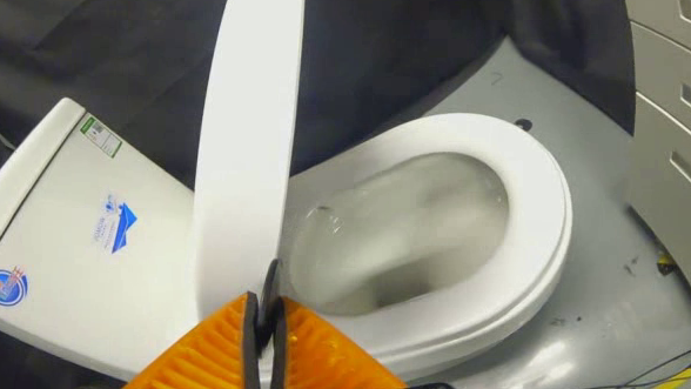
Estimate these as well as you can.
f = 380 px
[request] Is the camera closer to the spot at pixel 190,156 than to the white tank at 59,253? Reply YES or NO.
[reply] NO
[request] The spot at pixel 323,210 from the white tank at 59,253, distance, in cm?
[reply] Somewhere around 34.3 cm.
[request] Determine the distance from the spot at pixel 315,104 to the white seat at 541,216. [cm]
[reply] Just about 95.5 cm.
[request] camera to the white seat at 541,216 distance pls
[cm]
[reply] Close to 33.2 cm.
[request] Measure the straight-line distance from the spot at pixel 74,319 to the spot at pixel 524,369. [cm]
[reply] That's roughly 66.9 cm.
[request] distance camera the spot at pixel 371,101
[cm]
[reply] About 122.5 cm from the camera.
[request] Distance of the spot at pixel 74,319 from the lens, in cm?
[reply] 33.2 cm from the camera.
